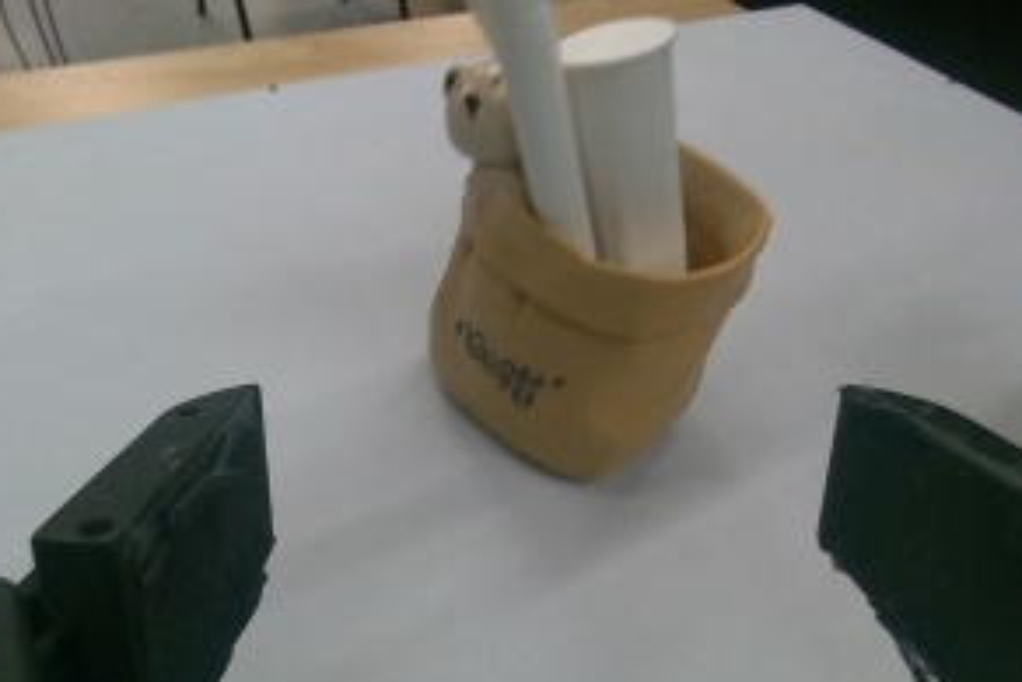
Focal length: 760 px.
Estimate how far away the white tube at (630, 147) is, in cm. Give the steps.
Physical span ≈ 2.2 cm
Edge pixels: (583, 150), (678, 145)
Span in the image = √((678 − 583)² + (150 − 145)²) = 95 px
Depth = focal length × physical span ÷ span in the image = 760 × 2.2 ÷ 95 = 17.6 cm
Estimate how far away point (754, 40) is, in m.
0.489
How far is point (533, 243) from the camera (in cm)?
18.1
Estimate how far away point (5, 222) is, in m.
0.283
